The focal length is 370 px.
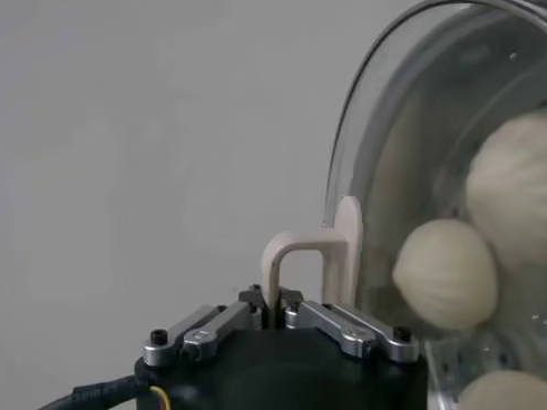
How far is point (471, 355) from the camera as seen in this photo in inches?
10.52

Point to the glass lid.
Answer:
[413, 123]

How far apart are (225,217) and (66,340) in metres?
0.29

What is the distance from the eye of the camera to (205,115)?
0.48m

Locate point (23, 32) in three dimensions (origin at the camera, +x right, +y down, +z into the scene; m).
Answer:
(-0.322, -0.222, 0.449)

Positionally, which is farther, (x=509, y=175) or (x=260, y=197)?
(x=260, y=197)

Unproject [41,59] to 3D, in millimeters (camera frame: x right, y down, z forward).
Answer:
(-302, -189, 456)

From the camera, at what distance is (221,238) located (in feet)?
1.65

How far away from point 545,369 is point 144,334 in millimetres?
455

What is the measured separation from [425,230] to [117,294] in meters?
0.41

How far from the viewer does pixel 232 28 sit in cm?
47.0

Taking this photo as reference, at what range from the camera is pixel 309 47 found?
48.6 centimetres

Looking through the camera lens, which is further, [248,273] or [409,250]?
[248,273]

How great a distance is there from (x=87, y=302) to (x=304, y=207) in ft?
1.09

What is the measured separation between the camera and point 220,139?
48.6 centimetres

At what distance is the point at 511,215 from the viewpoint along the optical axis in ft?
0.57

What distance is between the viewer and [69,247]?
19.12 inches

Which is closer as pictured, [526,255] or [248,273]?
[526,255]
